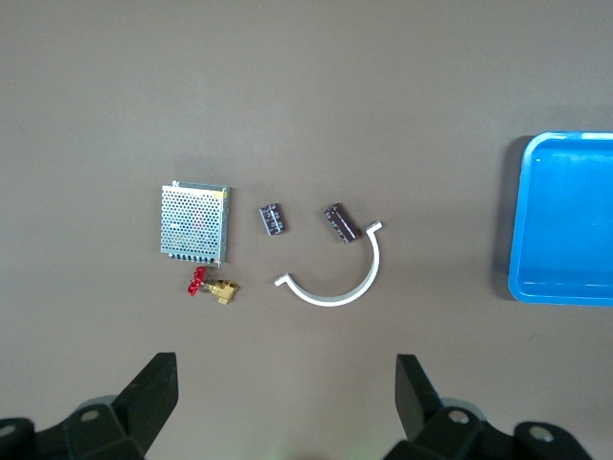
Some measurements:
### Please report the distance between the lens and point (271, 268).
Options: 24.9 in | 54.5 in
24.9 in

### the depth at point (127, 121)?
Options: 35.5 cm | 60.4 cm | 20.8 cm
60.4 cm

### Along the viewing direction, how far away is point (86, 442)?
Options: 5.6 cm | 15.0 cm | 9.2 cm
9.2 cm

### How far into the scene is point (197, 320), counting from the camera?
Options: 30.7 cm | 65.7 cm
65.7 cm

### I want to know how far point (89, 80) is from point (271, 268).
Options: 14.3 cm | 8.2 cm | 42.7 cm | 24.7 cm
42.7 cm

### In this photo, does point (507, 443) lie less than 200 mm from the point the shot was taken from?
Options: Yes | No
Yes

